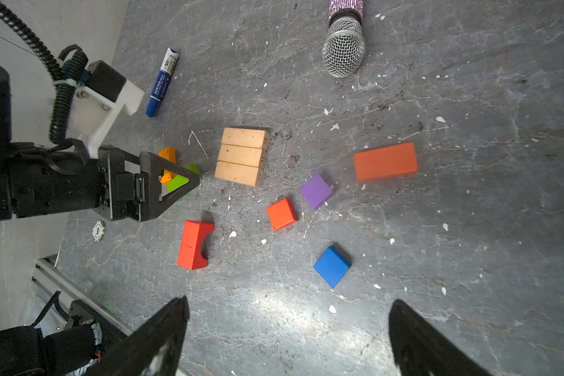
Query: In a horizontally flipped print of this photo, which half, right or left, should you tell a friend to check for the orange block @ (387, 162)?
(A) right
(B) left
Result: (B)
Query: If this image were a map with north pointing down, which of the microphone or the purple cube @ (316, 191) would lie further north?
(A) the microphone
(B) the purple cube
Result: (B)
